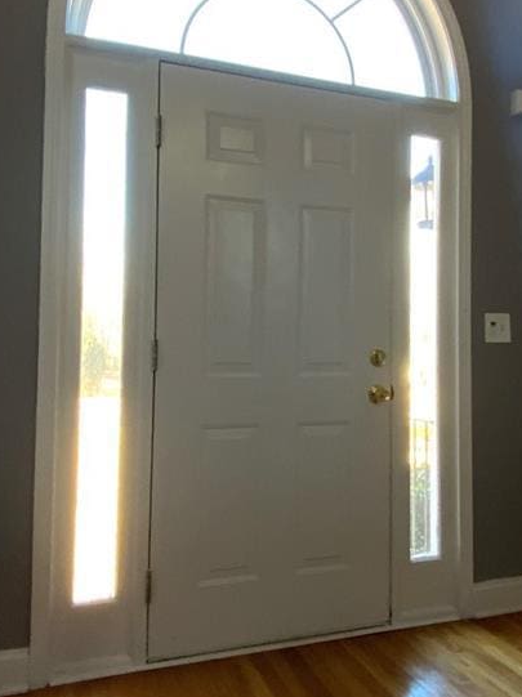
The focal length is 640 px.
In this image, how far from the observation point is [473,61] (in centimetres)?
257

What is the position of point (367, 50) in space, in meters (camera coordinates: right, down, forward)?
(0.43, -1.19, 2.48)

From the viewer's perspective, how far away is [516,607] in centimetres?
260

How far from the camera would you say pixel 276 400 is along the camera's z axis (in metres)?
2.32

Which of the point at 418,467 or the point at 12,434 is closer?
the point at 12,434

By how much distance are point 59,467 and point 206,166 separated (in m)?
1.12

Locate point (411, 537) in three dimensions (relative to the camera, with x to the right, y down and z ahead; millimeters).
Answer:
(596, 746, 2509)

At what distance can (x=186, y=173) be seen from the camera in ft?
7.22

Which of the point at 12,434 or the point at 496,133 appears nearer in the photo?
the point at 12,434

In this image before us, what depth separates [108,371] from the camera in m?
2.17

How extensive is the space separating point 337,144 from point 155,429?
1.25 meters

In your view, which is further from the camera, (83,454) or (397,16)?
(397,16)

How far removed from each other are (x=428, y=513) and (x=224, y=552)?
849mm

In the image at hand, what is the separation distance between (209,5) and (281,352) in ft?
4.27

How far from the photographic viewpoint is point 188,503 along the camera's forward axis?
2216mm

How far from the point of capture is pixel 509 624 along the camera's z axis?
8.12 feet

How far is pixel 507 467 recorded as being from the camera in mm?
2625

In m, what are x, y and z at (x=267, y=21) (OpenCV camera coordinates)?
(0.02, -1.24, 2.37)

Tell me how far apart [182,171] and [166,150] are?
89 millimetres

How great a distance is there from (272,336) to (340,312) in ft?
0.94

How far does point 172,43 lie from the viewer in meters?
2.26
